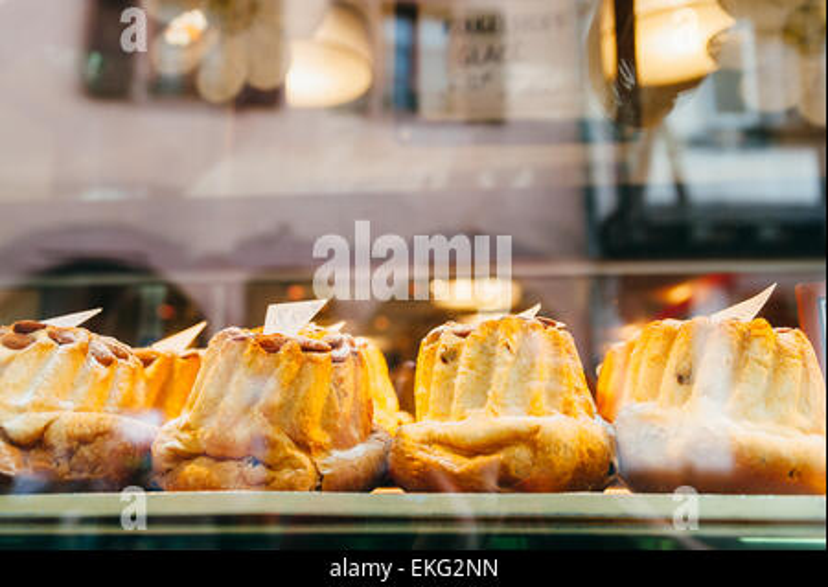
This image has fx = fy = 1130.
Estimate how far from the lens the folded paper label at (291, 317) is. That's 88.2 cm.
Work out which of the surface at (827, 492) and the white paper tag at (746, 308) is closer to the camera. The surface at (827, 492) is closer.
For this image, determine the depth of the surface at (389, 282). Around 98.4 cm.
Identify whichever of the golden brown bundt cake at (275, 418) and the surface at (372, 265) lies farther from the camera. Farther: the surface at (372, 265)
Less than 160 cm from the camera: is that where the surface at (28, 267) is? Yes
